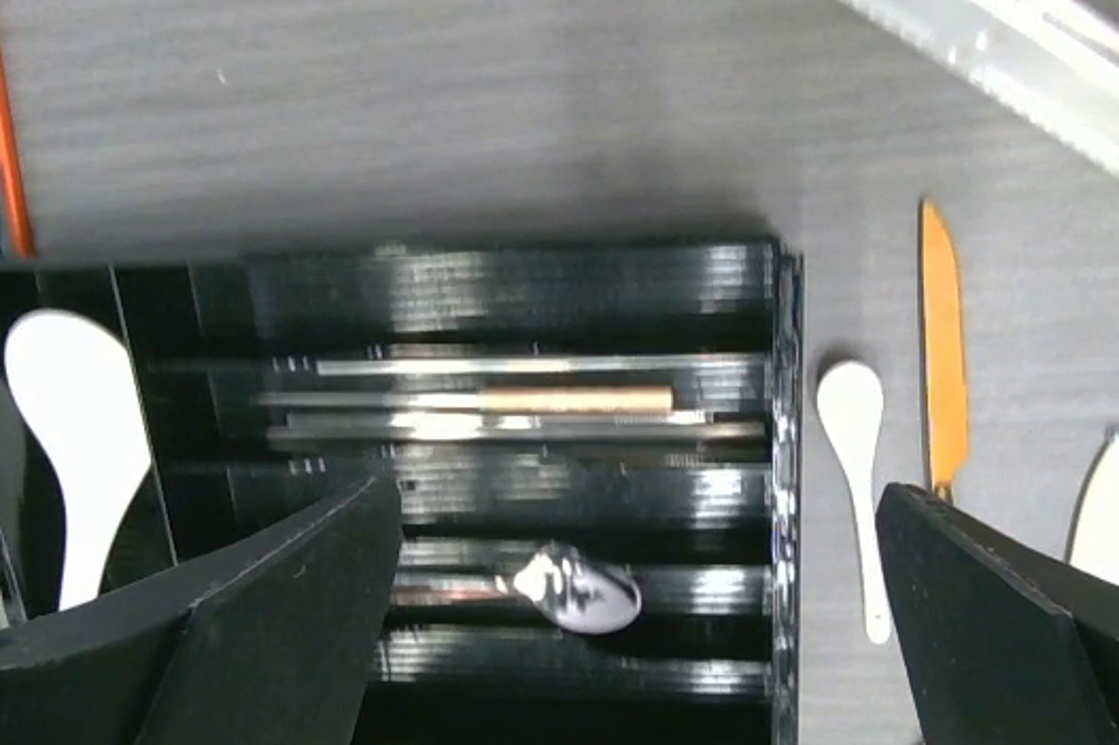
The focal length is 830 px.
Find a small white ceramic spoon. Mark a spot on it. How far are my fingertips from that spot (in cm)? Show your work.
Where the fingertips would meet: at (632, 494), depth: about 14.9 cm
Small white ceramic spoon: at (73, 378), depth: about 32.5 cm
Ahead = object depth - fingertip depth = 32.5 - 14.9 = 17.6 cm
Right of the fingertips: about -22.5 cm
Down from the fingertips: about -2.4 cm
Distance = sqrt(ahead^2 + right^2 + down^2) = sqrt(17.6^2 + (-22.5)^2 + (-2.4)^2) = 28.7 cm
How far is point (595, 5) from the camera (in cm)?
30.3
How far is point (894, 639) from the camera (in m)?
0.361
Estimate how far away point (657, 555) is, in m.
0.341
